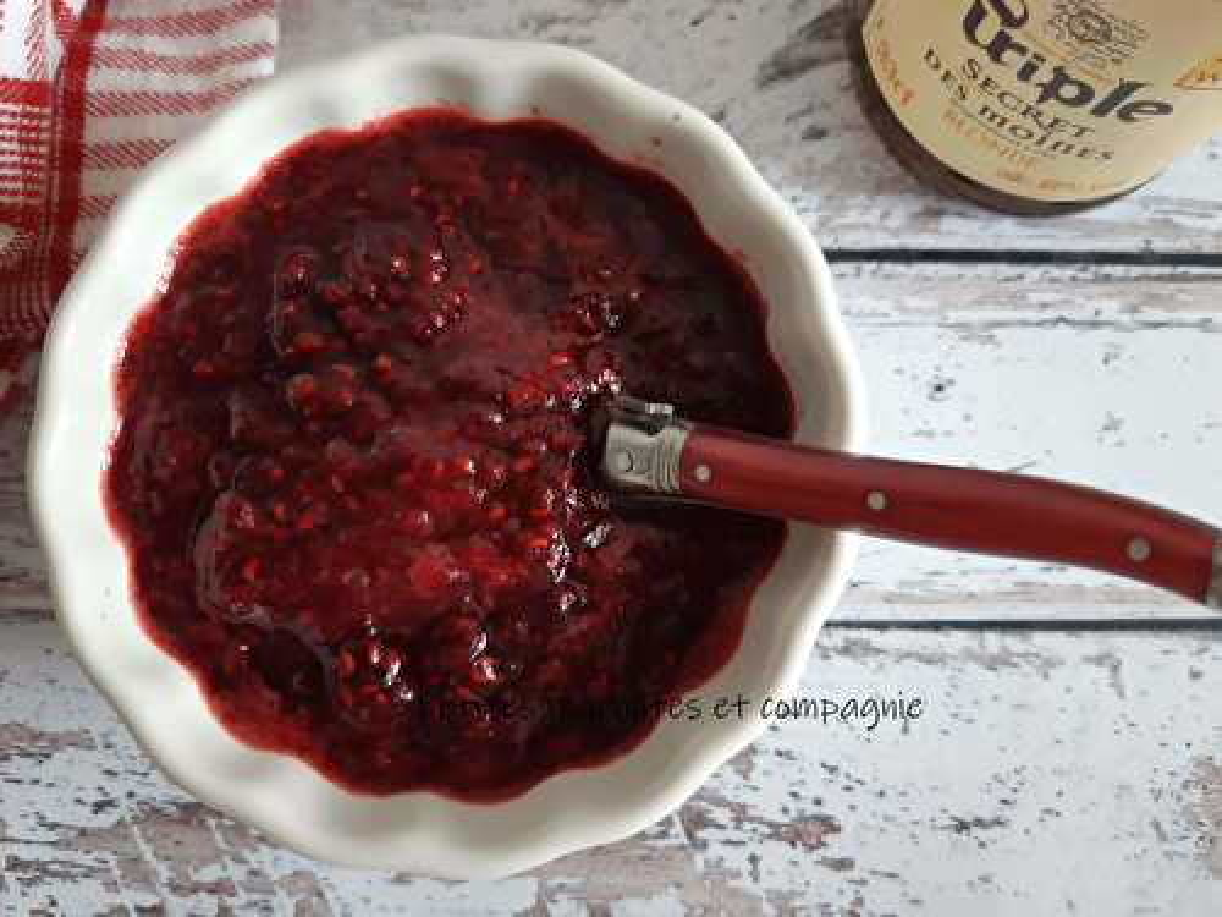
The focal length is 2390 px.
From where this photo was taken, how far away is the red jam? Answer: approx. 407 mm
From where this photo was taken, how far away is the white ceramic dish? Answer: approx. 425 mm
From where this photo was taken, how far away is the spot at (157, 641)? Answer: approx. 428 mm
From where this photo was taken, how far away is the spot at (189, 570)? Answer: approx. 423 mm
